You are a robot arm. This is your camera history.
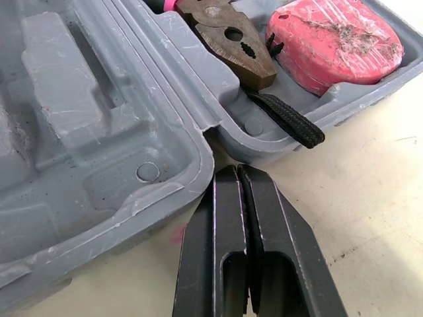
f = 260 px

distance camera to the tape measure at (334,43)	12.2 cm
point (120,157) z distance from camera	9.6 cm
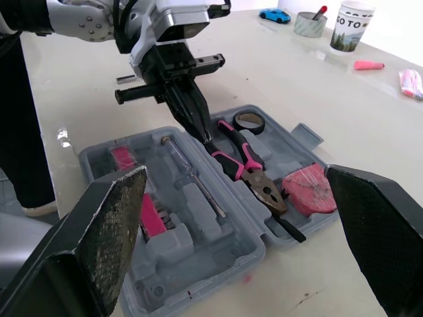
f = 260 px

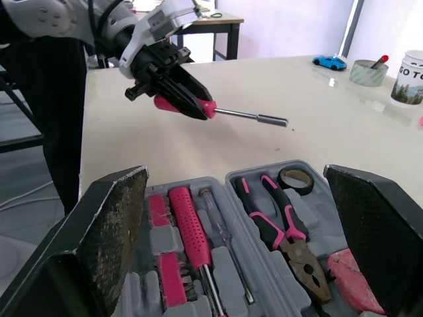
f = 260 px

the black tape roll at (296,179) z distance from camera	32.9 cm
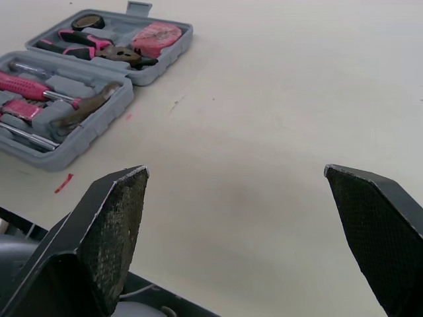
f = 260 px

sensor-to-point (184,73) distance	30.8 cm
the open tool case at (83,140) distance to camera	22.8 cm
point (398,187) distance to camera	7.1 cm
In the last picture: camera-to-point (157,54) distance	31.8 cm
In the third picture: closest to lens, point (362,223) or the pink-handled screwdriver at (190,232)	point (362,223)
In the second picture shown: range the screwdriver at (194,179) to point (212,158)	3.4 cm
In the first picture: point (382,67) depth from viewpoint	11.8 cm
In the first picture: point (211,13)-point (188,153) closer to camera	point (188,153)
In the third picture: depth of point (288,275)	22.5 cm
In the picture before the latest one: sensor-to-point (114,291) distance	6.8 cm
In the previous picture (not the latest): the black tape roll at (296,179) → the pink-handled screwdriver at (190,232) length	15.8 cm
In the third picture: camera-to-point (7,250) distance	33.2 cm
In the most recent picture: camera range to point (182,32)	34.5 cm
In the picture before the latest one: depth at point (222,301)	20.7 cm
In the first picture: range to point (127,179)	9.3 cm
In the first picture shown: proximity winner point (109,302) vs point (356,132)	point (109,302)
